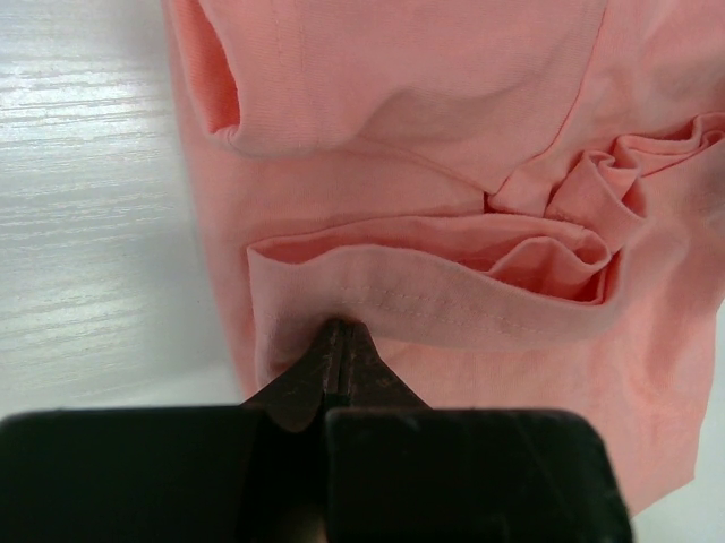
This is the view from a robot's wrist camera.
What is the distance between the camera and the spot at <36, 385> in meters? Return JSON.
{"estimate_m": 0.130}
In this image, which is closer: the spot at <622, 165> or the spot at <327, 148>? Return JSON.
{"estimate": "spot at <327, 148>"}
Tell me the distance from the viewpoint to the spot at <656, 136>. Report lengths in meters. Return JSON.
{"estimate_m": 0.154}
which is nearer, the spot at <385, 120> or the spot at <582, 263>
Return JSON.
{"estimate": "spot at <385, 120>"}
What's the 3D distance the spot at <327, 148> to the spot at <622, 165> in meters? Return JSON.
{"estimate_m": 0.106}
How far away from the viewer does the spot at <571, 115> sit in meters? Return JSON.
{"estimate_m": 0.130}
